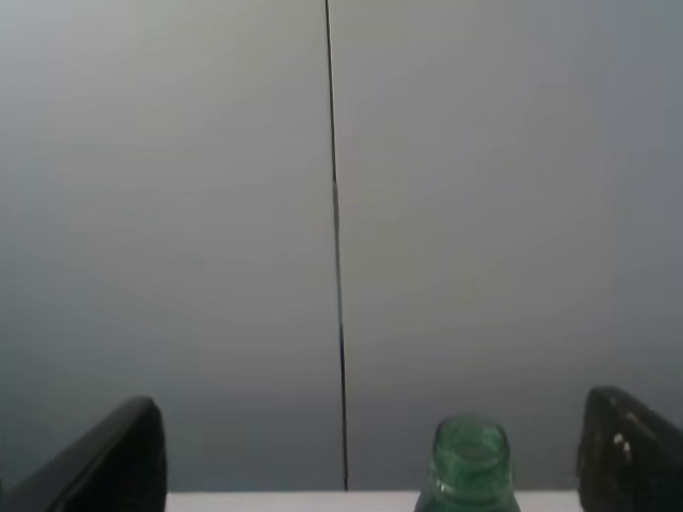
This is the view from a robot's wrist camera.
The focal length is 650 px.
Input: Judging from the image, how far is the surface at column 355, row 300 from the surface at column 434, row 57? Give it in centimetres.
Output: Roughly 24.8 centimetres in a straight line.
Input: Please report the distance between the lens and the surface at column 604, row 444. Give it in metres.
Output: Maybe 0.103 metres.
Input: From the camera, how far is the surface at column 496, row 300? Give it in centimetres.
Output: 65.4 centimetres from the camera.
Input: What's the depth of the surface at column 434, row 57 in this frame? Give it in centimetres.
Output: Looks like 56.9 centimetres.
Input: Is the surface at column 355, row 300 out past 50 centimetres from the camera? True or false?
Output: true
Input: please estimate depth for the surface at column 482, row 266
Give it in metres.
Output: It's 0.641 metres away.
